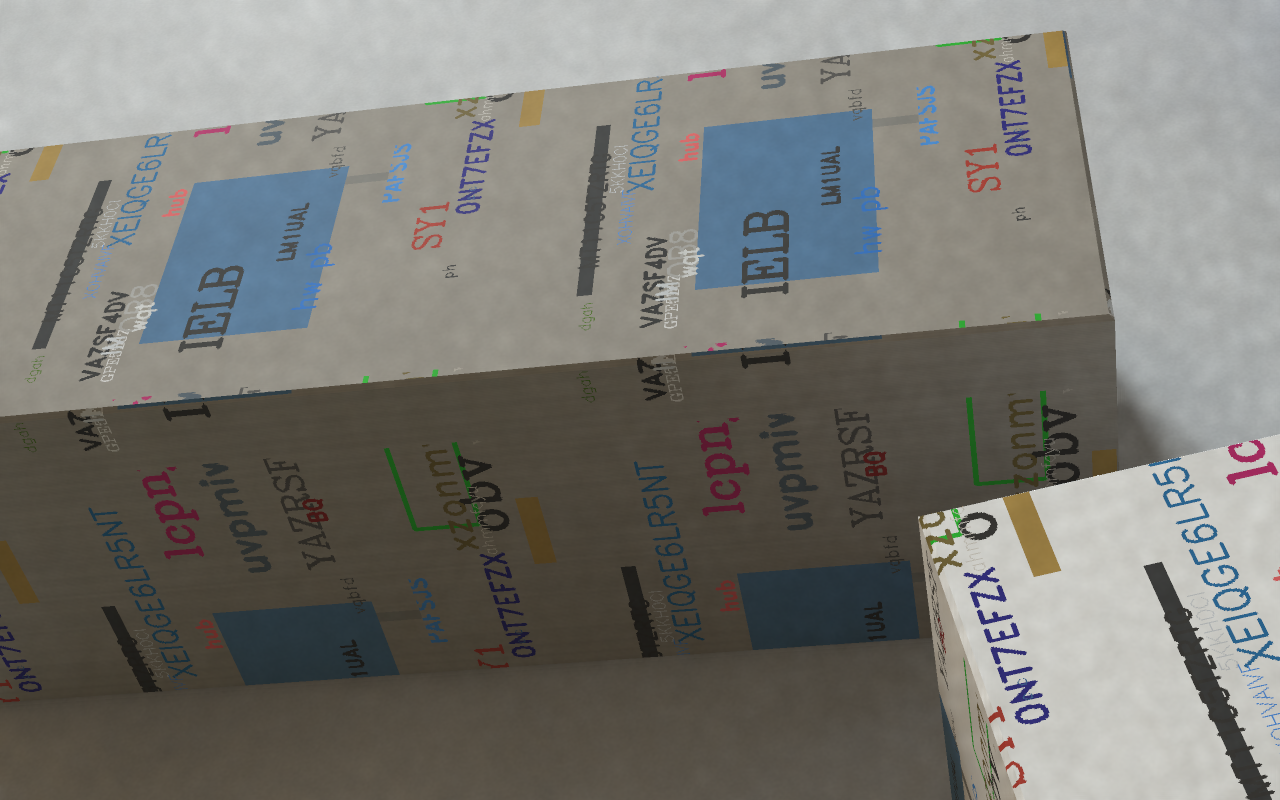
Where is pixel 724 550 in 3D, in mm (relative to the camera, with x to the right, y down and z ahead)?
(14, 26, 356)

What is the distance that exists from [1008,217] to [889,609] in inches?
2.87

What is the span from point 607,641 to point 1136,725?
13.8cm

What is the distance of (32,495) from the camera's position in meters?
0.356

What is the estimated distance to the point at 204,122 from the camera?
0.534m

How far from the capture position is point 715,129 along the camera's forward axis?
1.210 feet

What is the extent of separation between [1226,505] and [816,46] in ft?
0.848

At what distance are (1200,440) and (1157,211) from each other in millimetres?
70

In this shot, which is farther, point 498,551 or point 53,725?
point 53,725

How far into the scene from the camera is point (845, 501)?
1.136 feet

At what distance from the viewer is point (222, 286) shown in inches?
14.18

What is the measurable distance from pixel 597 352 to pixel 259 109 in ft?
0.761

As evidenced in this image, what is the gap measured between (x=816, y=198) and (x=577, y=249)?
0.041 meters

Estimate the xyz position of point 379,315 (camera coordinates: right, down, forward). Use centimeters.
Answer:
(-4.3, -1.4, 34.7)

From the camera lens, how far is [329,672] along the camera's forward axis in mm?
384

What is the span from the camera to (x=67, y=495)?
35.6cm

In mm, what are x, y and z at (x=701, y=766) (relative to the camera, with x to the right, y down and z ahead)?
(11, 63, 358)

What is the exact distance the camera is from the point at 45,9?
1.940 ft

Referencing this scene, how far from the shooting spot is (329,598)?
0.370m

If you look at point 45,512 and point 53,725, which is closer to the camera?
point 45,512

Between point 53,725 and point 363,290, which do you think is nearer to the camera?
point 363,290
